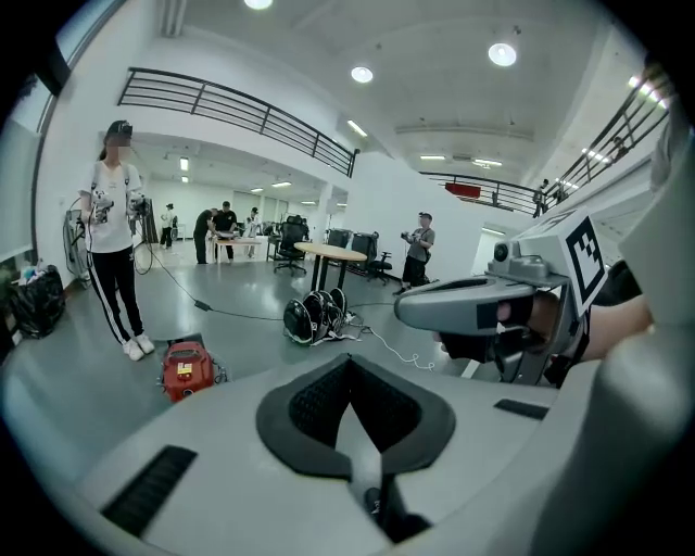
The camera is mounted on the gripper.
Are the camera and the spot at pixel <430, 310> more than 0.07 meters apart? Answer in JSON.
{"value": true}

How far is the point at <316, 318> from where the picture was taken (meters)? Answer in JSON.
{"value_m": 1.47}

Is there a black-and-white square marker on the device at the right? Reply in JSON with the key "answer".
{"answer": "yes"}

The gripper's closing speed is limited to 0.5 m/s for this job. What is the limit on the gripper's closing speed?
0.5 m/s

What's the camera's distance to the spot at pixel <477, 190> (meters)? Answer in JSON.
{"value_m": 4.25}

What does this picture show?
It is a fisheye view past a gripper's dark jaws into a large white room with a grey floor, where several people stand among tables, chairs and cables.

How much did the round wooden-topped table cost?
The photo can't show what the table cost.

